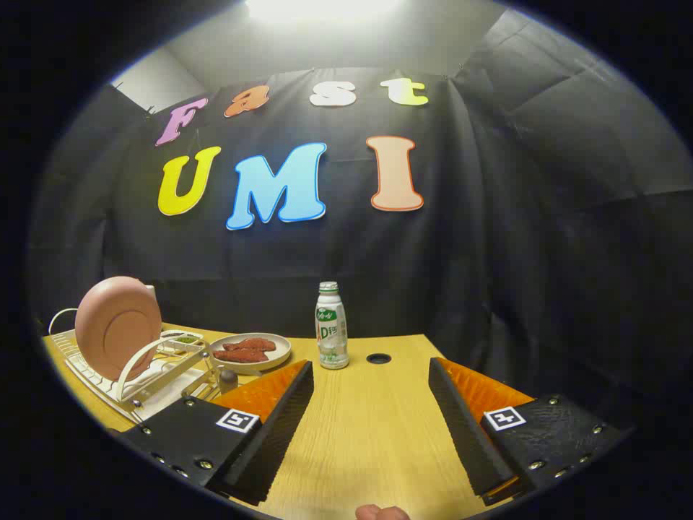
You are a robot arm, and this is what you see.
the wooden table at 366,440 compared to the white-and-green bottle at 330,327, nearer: The wooden table.
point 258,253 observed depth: 687 mm.
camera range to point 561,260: 381 mm.
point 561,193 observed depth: 368 mm.
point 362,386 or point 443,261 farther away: Point 443,261.
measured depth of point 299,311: 664 mm.
